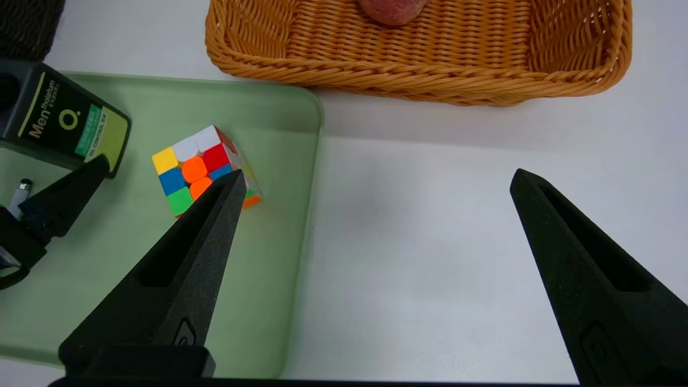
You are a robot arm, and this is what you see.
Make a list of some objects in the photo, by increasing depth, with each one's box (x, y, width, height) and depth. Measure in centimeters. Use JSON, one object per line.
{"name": "colorful rubik's cube", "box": [152, 125, 109, 92], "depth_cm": 26.4}
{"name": "brown wicker basket", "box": [206, 0, 426, 106], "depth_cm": 31.5}
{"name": "green tray", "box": [0, 74, 322, 304], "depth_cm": 32.8}

